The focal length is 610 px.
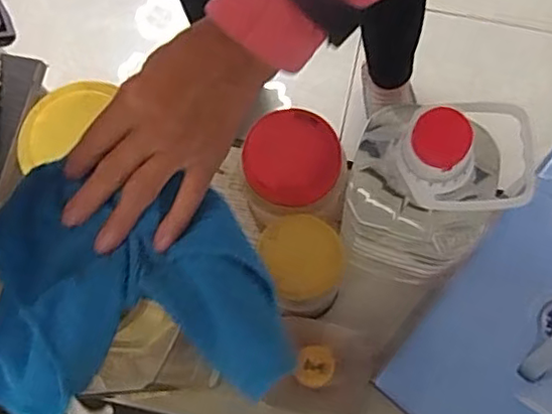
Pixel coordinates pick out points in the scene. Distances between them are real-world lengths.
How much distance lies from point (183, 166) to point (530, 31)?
0.910 m

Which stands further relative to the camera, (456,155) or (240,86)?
(456,155)

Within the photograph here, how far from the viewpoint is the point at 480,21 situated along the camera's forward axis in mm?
1068

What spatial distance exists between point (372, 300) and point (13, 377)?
1.266 feet

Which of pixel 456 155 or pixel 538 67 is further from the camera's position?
pixel 538 67

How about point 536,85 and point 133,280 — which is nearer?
point 133,280

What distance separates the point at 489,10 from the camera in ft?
3.507

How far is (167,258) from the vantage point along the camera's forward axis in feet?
1.221

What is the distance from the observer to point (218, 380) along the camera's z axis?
61.4cm

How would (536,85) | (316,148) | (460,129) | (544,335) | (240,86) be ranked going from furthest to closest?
1. (536,85)
2. (316,148)
3. (544,335)
4. (460,129)
5. (240,86)

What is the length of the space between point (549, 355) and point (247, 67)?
32.6cm

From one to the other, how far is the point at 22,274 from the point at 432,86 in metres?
0.840

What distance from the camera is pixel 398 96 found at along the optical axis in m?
0.945

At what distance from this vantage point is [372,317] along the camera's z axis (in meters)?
0.637

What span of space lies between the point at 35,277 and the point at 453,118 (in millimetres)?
294

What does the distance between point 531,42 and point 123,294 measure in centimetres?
94.6

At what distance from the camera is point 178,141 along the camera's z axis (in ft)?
1.154

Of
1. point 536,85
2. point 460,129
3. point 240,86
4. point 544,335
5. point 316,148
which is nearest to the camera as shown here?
point 240,86

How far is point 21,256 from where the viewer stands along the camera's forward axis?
0.368 metres

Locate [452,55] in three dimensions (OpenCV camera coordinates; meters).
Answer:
(0.312, -0.267, 1.060)

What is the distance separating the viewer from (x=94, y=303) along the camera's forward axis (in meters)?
0.353

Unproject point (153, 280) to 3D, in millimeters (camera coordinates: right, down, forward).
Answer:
(-72, 43, 365)

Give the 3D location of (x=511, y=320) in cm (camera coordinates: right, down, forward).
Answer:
(20.0, 9.7, 51.6)
